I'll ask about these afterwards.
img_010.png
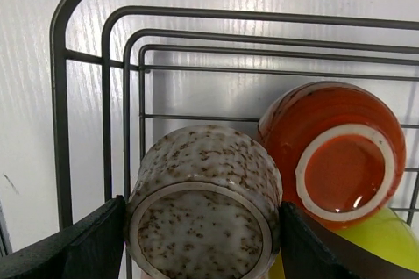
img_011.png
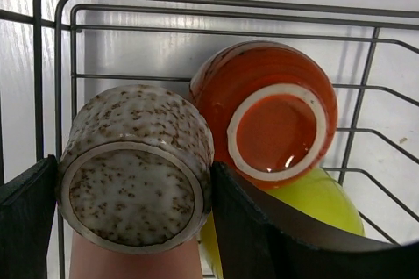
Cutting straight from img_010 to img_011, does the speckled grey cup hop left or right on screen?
Left.

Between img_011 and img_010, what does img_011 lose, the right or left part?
Left.

